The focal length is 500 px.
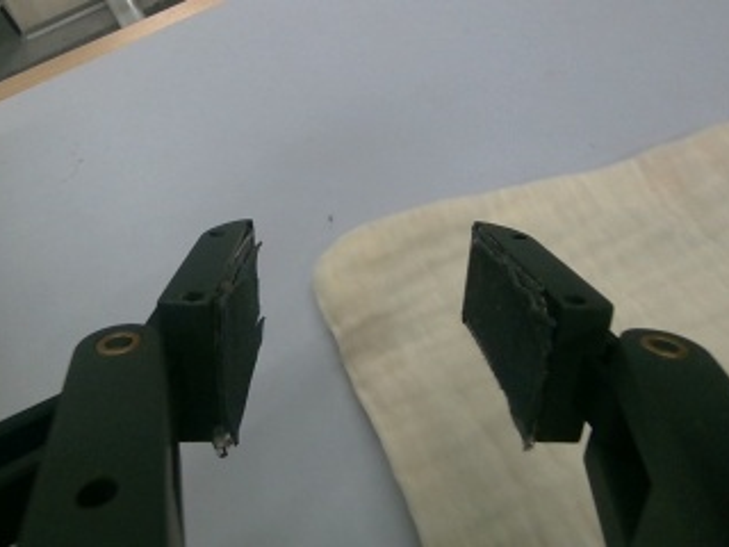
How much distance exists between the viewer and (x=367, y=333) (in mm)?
145

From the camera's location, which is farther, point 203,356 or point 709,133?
point 709,133

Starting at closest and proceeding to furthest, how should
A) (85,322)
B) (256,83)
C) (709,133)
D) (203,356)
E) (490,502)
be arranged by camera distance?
(203,356)
(490,502)
(85,322)
(709,133)
(256,83)

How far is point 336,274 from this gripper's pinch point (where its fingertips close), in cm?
4.4

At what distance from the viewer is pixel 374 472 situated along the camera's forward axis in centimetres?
12.8

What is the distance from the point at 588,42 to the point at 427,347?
14.1 centimetres

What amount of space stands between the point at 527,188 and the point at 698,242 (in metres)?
0.052

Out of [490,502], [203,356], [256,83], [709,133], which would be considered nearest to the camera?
[203,356]

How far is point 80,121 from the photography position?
0.191m

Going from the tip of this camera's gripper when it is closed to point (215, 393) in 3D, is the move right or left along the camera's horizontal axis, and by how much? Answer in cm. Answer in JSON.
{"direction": "left", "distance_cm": 2.6}

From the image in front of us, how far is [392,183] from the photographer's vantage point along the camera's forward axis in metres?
0.170

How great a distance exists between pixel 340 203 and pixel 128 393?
115 millimetres

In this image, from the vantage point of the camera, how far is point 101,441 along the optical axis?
0.054 m

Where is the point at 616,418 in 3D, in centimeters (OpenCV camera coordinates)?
(3.5, 2.0, 7.2)

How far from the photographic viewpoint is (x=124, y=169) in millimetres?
178

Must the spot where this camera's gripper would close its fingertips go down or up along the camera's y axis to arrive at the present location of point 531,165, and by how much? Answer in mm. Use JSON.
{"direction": "up", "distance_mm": 38}

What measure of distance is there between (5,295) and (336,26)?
6.45 inches

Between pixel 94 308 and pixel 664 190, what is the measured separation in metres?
0.186

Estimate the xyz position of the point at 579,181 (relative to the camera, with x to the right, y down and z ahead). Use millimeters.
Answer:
(70, -30, 167)

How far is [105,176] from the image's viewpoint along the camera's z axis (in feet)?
0.580

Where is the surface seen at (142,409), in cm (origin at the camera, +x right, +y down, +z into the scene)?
(-2.7, 1.7, 5.8)

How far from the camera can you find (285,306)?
0.492ft

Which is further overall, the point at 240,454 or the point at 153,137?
the point at 153,137

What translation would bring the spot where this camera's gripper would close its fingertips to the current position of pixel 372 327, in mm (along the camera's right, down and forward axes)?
(0, 14, 34)

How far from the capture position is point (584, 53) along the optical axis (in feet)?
0.636

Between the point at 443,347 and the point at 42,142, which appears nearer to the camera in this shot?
the point at 443,347

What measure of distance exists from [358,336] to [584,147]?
4.01 inches
